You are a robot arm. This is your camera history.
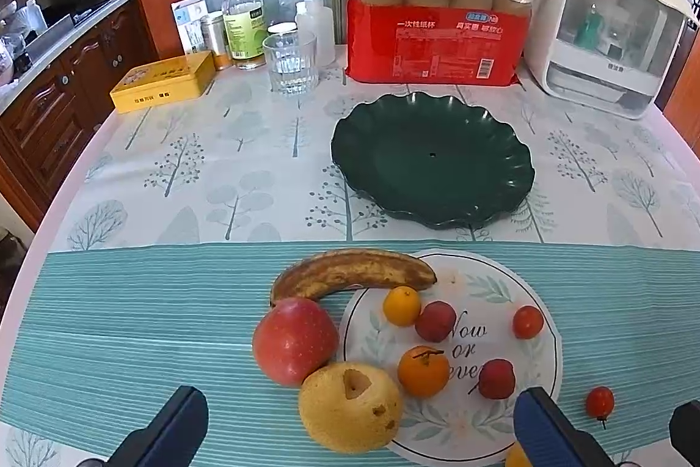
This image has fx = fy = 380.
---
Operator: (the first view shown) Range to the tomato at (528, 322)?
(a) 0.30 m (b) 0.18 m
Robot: a
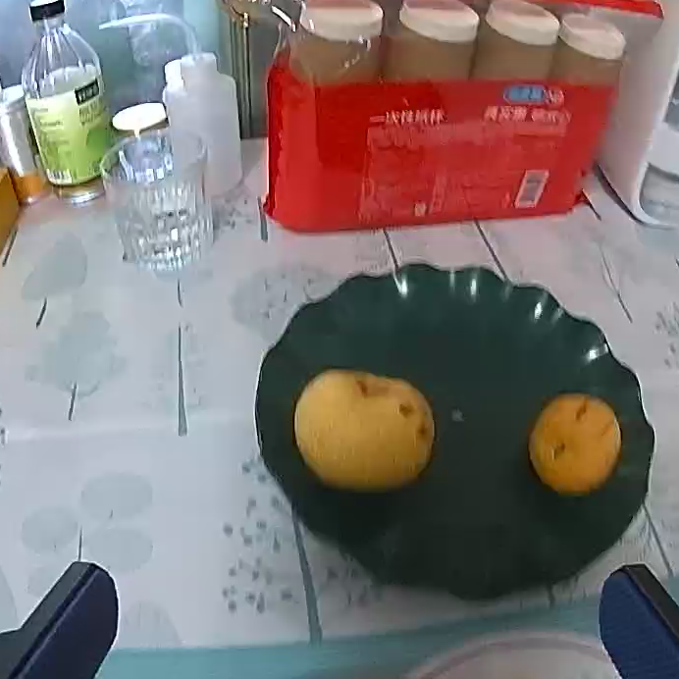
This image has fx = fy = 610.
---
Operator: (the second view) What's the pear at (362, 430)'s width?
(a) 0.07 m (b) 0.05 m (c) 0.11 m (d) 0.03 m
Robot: a
